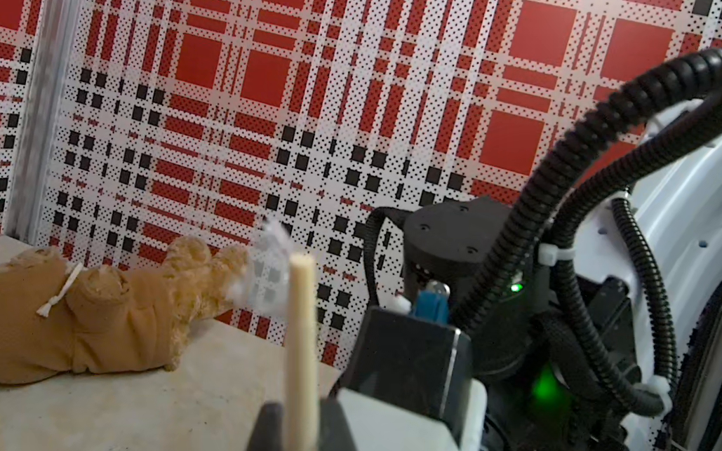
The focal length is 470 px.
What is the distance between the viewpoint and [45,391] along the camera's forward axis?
0.434 meters

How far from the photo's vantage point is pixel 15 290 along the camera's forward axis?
40.9cm

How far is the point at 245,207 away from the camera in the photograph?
2.406 ft

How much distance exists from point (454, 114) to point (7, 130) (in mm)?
700

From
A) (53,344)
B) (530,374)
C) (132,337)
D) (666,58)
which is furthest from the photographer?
(666,58)

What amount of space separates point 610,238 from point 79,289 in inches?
16.43

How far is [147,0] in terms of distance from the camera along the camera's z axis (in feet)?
2.256

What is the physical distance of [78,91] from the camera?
28.52 inches

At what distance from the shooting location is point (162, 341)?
0.488 metres

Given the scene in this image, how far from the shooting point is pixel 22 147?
2.330ft

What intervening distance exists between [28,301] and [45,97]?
1.471ft

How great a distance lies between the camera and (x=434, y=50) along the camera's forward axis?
2.175 ft

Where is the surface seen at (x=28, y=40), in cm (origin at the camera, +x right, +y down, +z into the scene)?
(-53.2, -27.5, 66.2)

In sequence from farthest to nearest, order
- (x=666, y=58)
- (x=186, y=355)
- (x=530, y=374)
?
(x=666, y=58) → (x=186, y=355) → (x=530, y=374)

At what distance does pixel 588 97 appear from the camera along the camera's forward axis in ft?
2.157

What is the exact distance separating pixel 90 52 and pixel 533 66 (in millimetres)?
686

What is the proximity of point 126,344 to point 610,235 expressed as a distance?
42.3 centimetres

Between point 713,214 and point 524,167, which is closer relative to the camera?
point 713,214

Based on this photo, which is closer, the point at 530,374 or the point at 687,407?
the point at 530,374

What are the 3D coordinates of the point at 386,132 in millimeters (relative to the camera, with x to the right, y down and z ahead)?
(33, -130, 690)

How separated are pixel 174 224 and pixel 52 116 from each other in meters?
0.275

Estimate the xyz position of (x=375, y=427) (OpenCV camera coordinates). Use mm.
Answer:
(2, 48, 131)

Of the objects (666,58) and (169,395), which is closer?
(169,395)
